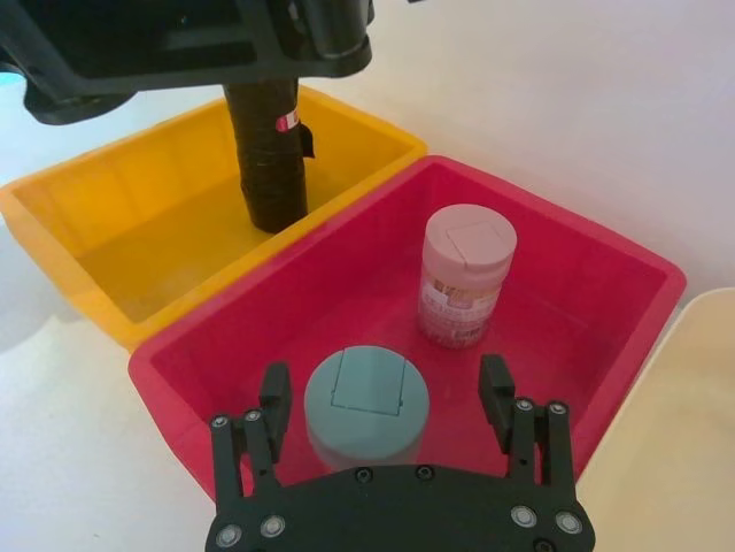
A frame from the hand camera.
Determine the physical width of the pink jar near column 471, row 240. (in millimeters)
43 mm

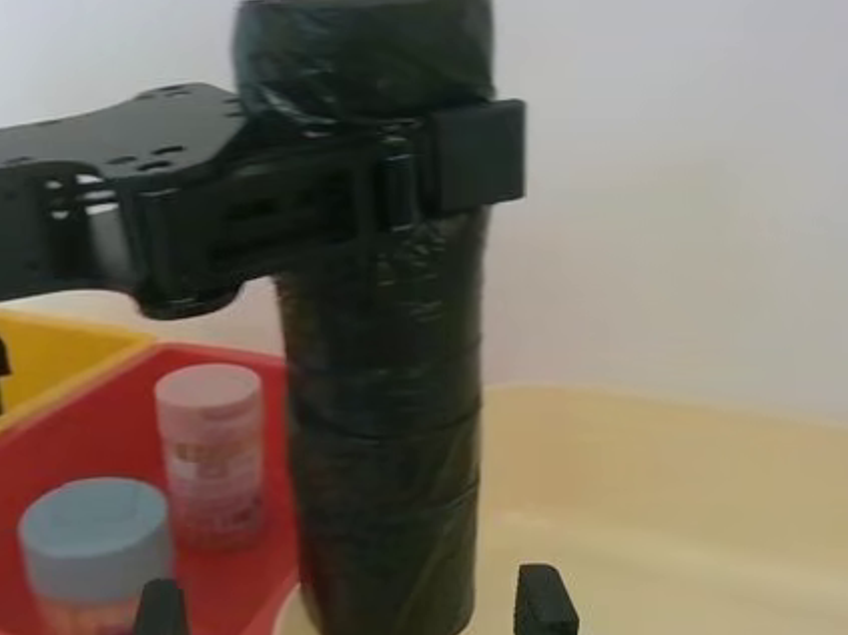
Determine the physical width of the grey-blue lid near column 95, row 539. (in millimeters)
47 mm

